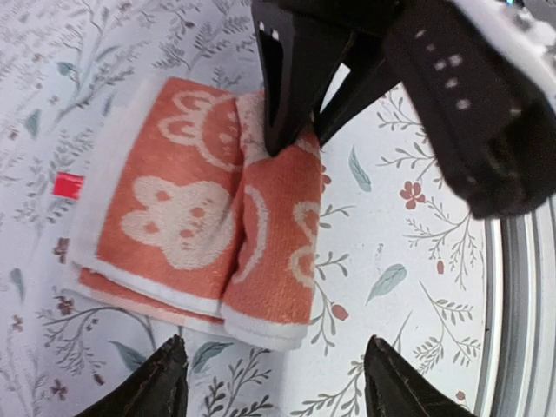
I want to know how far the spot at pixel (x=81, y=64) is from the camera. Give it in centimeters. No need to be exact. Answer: Roughly 20 centimeters.
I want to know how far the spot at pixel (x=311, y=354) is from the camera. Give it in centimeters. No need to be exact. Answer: Roughly 15 centimeters.
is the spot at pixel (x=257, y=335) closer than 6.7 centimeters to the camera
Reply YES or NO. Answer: NO.
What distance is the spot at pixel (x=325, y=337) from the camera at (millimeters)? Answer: Roughly 148 millimeters.
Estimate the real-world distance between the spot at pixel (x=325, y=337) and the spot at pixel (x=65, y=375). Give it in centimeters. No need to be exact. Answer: Roughly 16 centimeters.
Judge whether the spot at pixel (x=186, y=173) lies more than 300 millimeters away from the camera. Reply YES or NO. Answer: NO.
